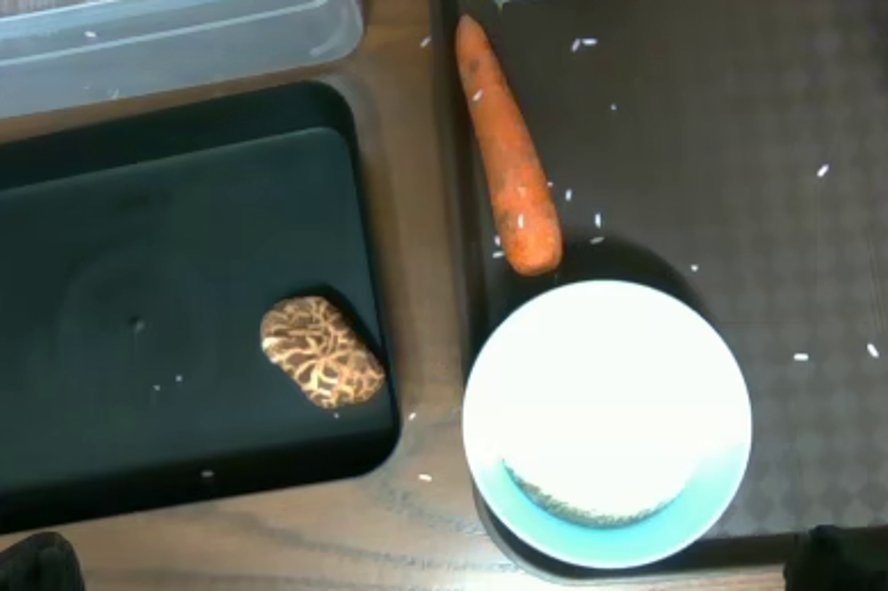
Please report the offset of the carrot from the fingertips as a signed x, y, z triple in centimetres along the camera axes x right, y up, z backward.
[4.2, 8.0, -24.8]
